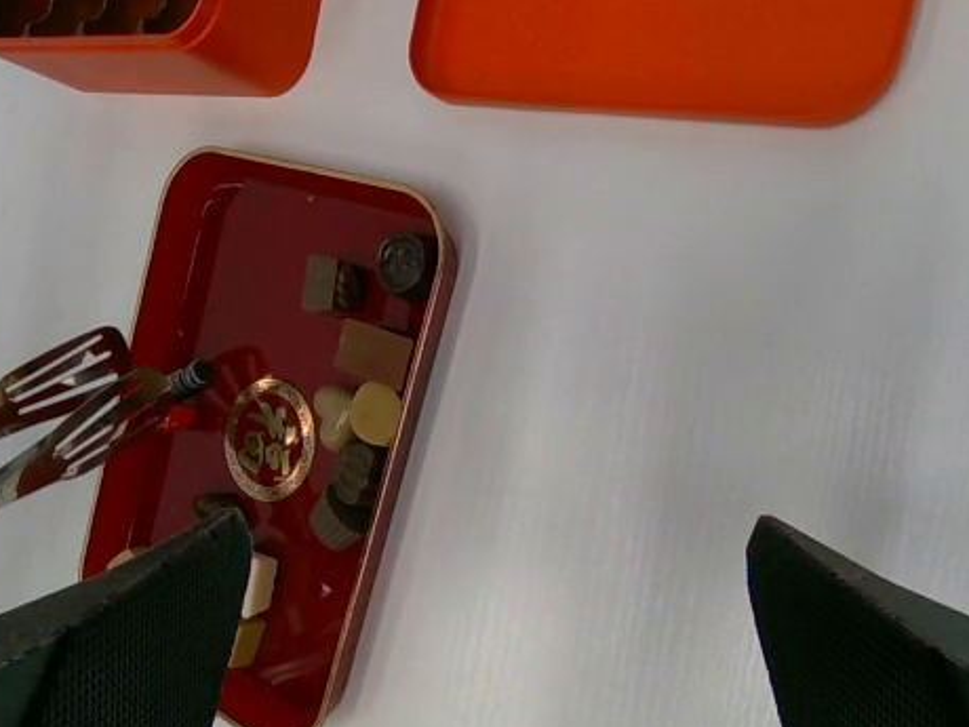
Input: For someone behind the camera facing the same way, is the orange grid box at (x=148, y=60) on their right-hand side?
Output: no
Input: If the red tray at (x=182, y=277) were pushed sideways toward the image's middle, would it go left or right?
Output: right
Input: Within the frame, could more equal-width items be lined up side by side to the left of the orange grid box at (x=148, y=60) than to its right?
Output: no
